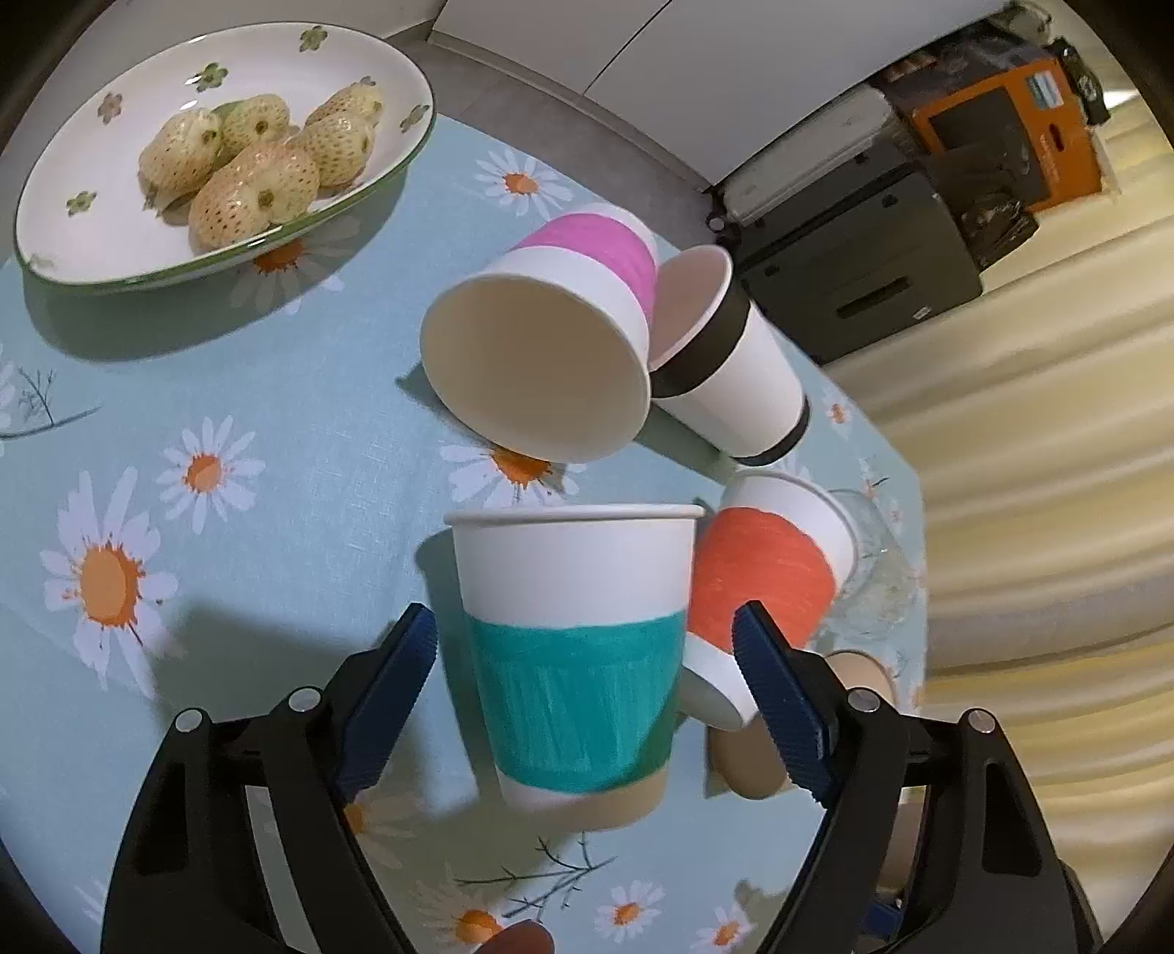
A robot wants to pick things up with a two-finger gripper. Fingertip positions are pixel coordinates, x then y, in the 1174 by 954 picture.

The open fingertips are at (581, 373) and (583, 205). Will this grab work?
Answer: No

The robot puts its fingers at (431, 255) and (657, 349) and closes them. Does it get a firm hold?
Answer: Yes

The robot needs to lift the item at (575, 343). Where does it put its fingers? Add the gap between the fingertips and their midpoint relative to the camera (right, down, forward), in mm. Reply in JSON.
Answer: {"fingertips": [[469, 219], [658, 386]], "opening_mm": 89, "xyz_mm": [-8, -65, 143]}

